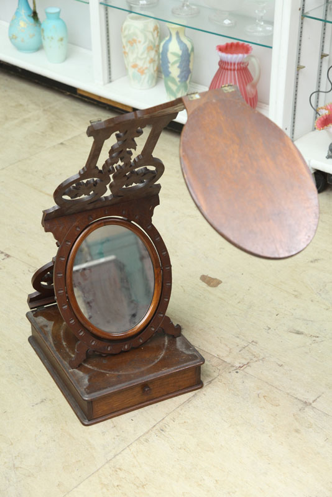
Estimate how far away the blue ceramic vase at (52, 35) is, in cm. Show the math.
Endpoints: (52, 7), (56, 63)
Real size ≈ 27.0 cm
Apparent size = √((56 - 52)² + (63 - 7)²) = 56 px
Focal length ≈ 680 px
Distance = focal length × real size / apparent size = 680 × 27.0 / 56 = 327.9 cm
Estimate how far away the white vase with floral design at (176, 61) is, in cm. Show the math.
Endpoints: (172, 24), (172, 99)
Real size ≈ 30.8 cm
Apparent size = 99 - 24 = 75 px
Distance = focal length × real size / apparent size = 680 × 30.8 / 75 = 279.3 cm
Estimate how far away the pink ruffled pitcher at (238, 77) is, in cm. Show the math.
Endpoints: (248, 44), (248, 104)
Real size ≈ 23.3 cm
Apparent size = 104 - 44 = 60 px
Distance = focal length × real size / apparent size = 680 × 23.3 / 60 = 264.1 cm
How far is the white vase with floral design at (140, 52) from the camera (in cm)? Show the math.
Endpoints: (139, 15), (139, 89)
Real size ≈ 31.6 cm
Apparent size = 89 - 15 = 74 px
Distance = focal length × real size / apparent size = 680 × 31.6 / 74 = 290.4 cm
